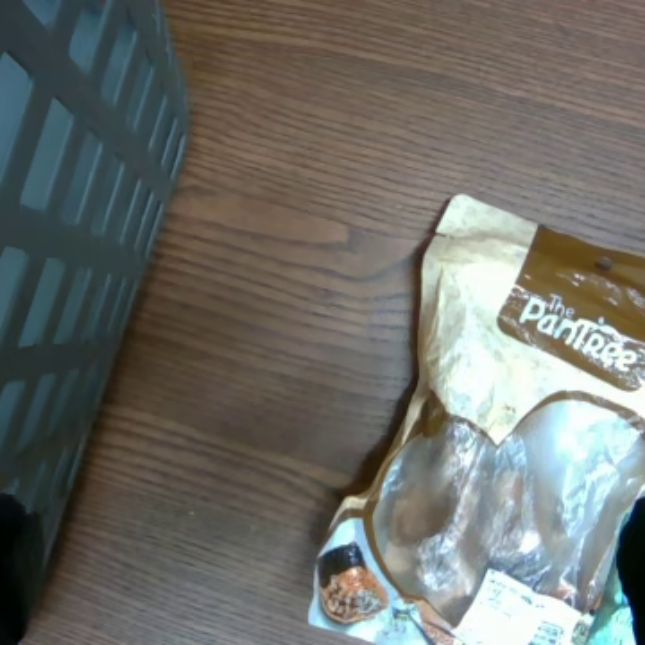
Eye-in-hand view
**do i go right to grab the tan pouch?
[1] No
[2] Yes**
2

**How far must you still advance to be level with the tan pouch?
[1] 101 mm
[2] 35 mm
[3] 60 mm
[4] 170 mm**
4

